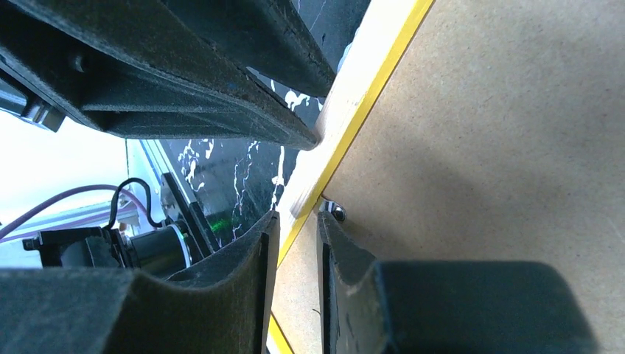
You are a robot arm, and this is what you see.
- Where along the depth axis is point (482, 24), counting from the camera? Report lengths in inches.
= 3.3
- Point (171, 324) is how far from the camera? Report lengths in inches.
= 1.9
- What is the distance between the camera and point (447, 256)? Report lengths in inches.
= 4.2
